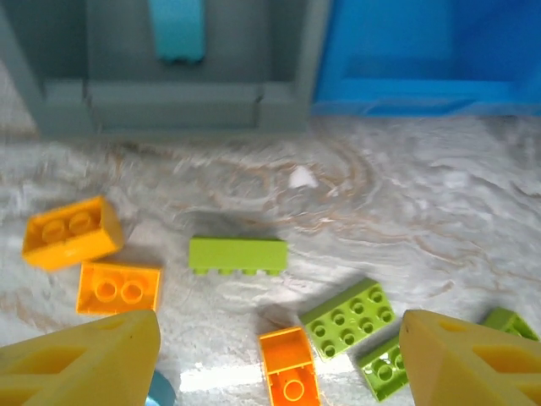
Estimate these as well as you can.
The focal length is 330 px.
(1) If the wrist camera rolled 180 degrees about its lens axis, on which side of the lime green studded brick @ x=356, y=313 would the orange brick @ x=113, y=288 appear, right or left?
A. right
B. left
Solution: A
(2) Was the camera aimed too far left to have the lime green studded brick @ x=356, y=313 centred?
A. yes
B. no
Solution: A
(3) If the arm jogs its gripper a bit to the left in the camera image, does that move it away from or toward the orange brick @ x=113, y=288?
A. toward
B. away from
Solution: A
